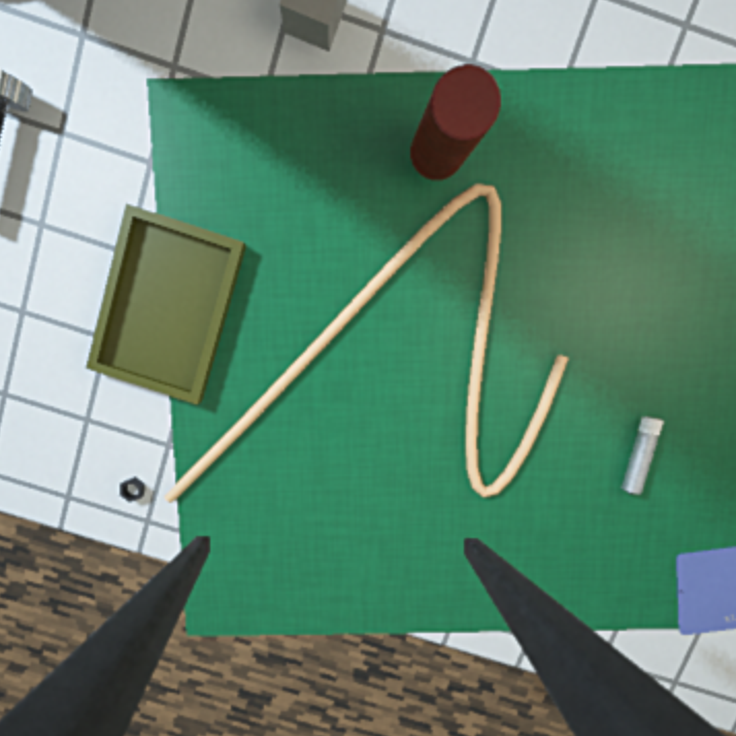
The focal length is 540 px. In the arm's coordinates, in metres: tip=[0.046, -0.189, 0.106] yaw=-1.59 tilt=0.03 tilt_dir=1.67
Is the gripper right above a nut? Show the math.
Nut: pixel (126, 493)
Spot straight below the gripper: (336, 431)
Offset right in the image ≈ -0.123 m
Offset up in the image ≈ -0.040 m
Image right, in the arm's axes = (cos(yaw), sin(yaw)) = (cos(-1.59), sin(-1.59)) = (-0.019, -1.000)
Image up, in the arm's axes = (-sin(yaw), cos(yaw)) = (1.000, -0.019)
Move = offset right × image right + offset up × image up = -0.123 × (-0.019, -1.000) + (-0.040) × (1.000, -0.019) = (-0.038, 0.124) m
Target = tip + move = (0.046, -0.189) + (-0.038, 0.124) = (0.008, -0.065) m
Distance to move = √((-0.038)² + 0.124²) = 0.130 m
Lined up (within 0.02 m)? 0.130 ≥ 0.02, so no
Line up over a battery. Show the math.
Battery: pixel (642, 454)
Spot straight below the gripper: (336, 431)
Offset right in the image ≈ 0.174 m
Offset up in the image ≈ -0.009 m
Image right, in the arm's axes = (cos(yaw), sin(yaw)) = (cos(-1.59), sin(-1.59)) = (-0.019, -1.000)
Image up, in the arm's axes = (-sin(yaw), cos(yaw)) = (1.000, -0.019)
Move = offset right × image right + offset up × image up = 0.174 × (-0.019, -1.000) + (-0.009) × (1.000, -0.019) = (-0.012, -0.174) m
Target = tip + move = (0.046, -0.189) + (-0.012, -0.174) = (0.034, -0.363) m
Distance to move = √((-0.012)² + (-0.174)²) = 0.174 m
Lined up to begin with (within 0.02 m)? 0.174 ≥ 0.02, so no
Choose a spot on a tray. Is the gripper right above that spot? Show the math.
Tray: pixel (163, 304)
Spot straight below the gripper: (336, 431)
Offset right in the image ≈ -0.098 m
Offset up in the image ≈ 0.070 m
Image right, in the arm's axes = (cos(yaw), sin(yaw)) = (cos(-1.59), sin(-1.59)) = (-0.019, -1.000)
Image up, in the arm's axes = (-sin(yaw), cos(yaw)) = (1.000, -0.019)
Move = offset right × image right + offset up × image up = -0.098 × (-0.019, -1.000) + 0.070 × (1.000, -0.019) = (0.072, 0.097) m
Target = tip + move = (0.046, -0.189) + (0.072, 0.097) = (0.118, -0.092) m
Distance to move = √(0.072² + 0.097²) = 0.121 m
Lined up (within 0.02 m)? 0.121 ≥ 0.02, so no
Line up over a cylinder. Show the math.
Cylinder: pixel (454, 120)
Spot straight below the gripper: (336, 431)
Offset right in the image ≈ 0.046 m
Offset up in the image ≈ 0.146 m
Image right, in the arm's axes = (cos(yaw), sin(yaw)) = (cos(-1.59), sin(-1.59)) = (-0.019, -1.000)
Image up, in the arm's axes = (-sin(yaw), cos(yaw)) = (1.000, -0.019)
Move = offset right × image right + offset up × image up = 0.046 × (-0.019, -1.000) + 0.146 × (1.000, -0.019) = (0.145, -0.049) m
Target = tip + move = (0.046, -0.189) + (0.145, -0.049) = (0.191, -0.238) m
Distance to move = √(0.145² + (-0.049)²) = 0.153 m
Lined up to begin with (within 0.02 m)? 0.153 ≥ 0.02, so no
